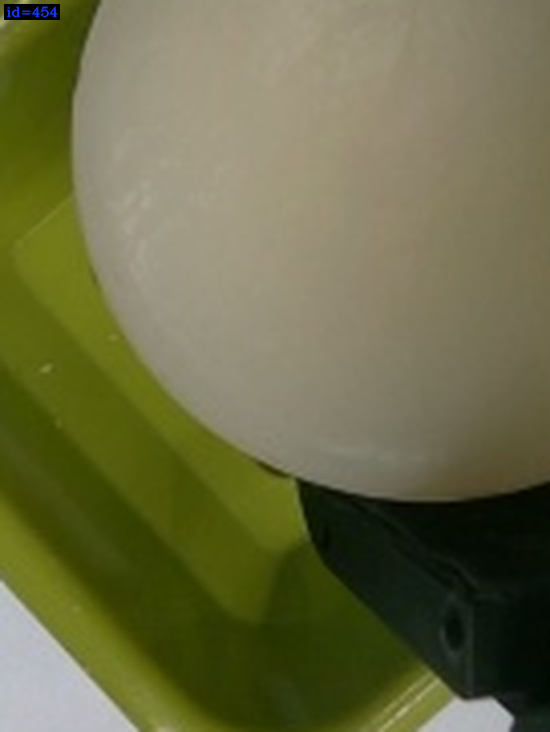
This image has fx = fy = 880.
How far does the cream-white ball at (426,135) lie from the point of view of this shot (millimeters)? ~69 millimeters
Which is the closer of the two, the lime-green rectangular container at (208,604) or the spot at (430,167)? the spot at (430,167)
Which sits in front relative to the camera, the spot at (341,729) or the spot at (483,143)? the spot at (483,143)
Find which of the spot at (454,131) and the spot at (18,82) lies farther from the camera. the spot at (18,82)
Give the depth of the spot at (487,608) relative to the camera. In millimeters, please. ~67 millimeters
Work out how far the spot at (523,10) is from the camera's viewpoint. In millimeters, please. ~67 millimeters
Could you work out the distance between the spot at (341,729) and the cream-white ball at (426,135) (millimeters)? ~70 millimeters
